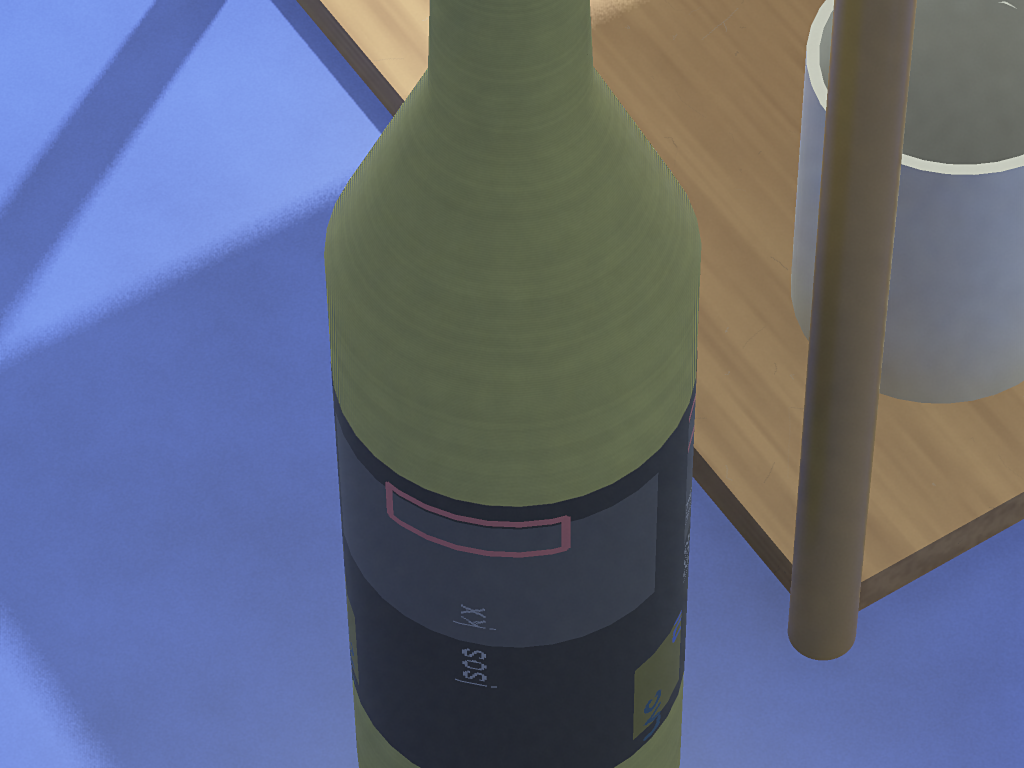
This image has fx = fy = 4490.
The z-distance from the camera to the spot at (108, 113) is 117 centimetres.
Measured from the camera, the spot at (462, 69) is 84 centimetres away.
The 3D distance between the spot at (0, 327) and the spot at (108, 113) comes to 7 centimetres.
